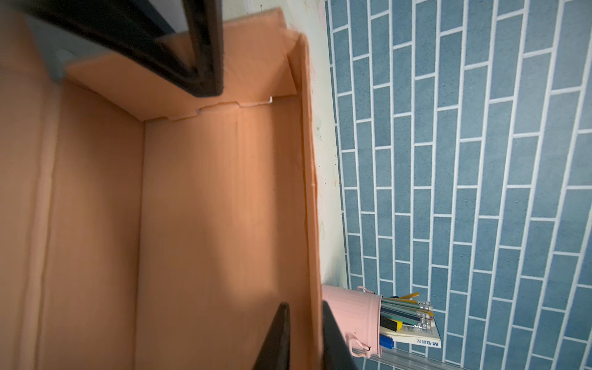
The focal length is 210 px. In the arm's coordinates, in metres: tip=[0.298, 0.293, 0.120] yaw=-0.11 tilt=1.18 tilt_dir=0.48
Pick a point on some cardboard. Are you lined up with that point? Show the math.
Cardboard: pixel (159, 233)
Where the gripper would land, going straight down: (235, 297)
Error right in the picture ≈ -0.011 m
Error up in the picture ≈ 0.031 m
Picture right, in the arm's axes = (cos(yaw), sin(yaw)) = (cos(-0.11), sin(-0.11)) = (0.994, -0.110)
Picture up, in the arm's axes = (-sin(yaw), cos(yaw)) = (0.110, 0.994)
Move = error right × picture right + error up × picture up = -0.011 × (0.994, -0.110) + 0.031 × (0.110, 0.994) = (-0.008, 0.032) m
Target = tip + move = (0.298, 0.293) + (-0.008, 0.032) = (0.290, 0.325) m
Distance to move = √((-0.008)² + 0.032²) = 0.033 m
Lined up (within 0.02 m)? 0.033 ≥ 0.02, so no
